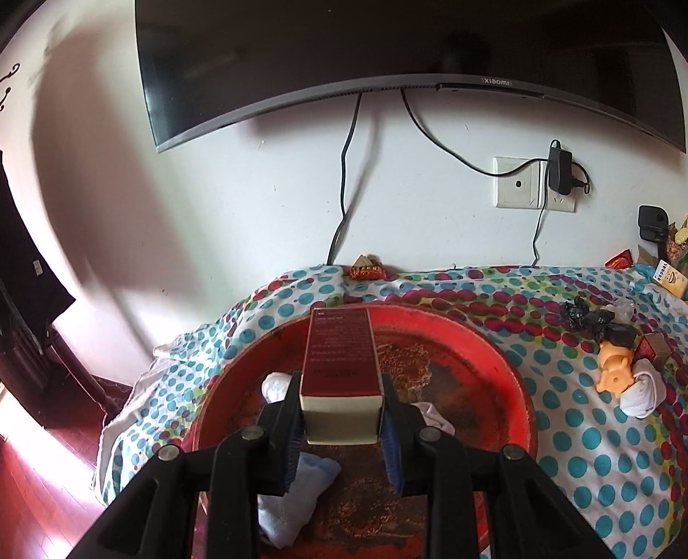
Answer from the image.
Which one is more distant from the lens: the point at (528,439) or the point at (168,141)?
the point at (168,141)
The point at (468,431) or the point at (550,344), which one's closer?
the point at (468,431)
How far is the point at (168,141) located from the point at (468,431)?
52.8 cm
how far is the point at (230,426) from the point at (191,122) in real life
39.4 cm
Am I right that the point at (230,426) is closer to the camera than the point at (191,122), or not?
yep
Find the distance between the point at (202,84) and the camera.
27.3 cm
